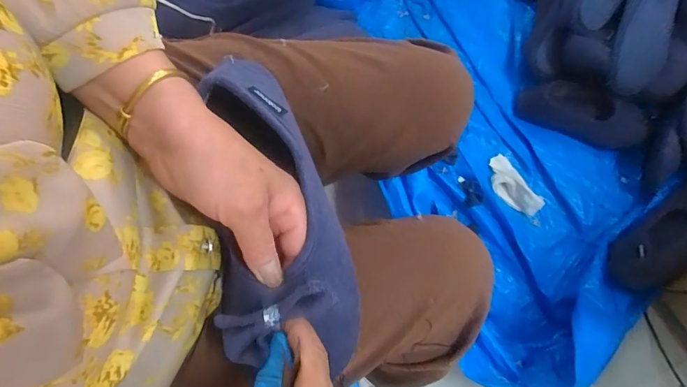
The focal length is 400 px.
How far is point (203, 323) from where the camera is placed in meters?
0.296

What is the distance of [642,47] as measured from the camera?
73.2 centimetres

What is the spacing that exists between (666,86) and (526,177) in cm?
31.3

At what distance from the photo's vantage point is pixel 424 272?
31.8 cm

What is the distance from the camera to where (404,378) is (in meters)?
0.437

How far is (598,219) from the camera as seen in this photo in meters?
0.788

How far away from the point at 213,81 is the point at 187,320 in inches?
6.43

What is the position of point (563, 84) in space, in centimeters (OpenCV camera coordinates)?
(43.9, -21.9, 80.3)

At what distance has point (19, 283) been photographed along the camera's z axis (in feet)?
0.520

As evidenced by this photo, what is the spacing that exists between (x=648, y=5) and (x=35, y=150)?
2.954 ft

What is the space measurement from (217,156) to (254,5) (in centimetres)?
42.6

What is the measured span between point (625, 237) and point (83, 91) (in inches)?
33.60

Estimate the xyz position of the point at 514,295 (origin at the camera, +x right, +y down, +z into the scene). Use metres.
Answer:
(0.329, 0.196, 0.773)

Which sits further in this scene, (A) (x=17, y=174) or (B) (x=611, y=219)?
(B) (x=611, y=219)

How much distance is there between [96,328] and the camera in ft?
0.715

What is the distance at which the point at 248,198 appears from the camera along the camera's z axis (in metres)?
0.235

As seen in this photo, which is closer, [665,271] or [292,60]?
[292,60]

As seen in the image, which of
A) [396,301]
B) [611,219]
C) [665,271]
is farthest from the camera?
[611,219]

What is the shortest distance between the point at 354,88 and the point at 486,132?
1.881 ft

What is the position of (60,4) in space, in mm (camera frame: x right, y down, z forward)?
(-150, -100, 213)

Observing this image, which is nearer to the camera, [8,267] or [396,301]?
[8,267]

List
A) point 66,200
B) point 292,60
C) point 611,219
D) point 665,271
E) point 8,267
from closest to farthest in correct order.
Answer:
point 8,267, point 66,200, point 292,60, point 665,271, point 611,219

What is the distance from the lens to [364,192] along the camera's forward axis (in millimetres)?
649
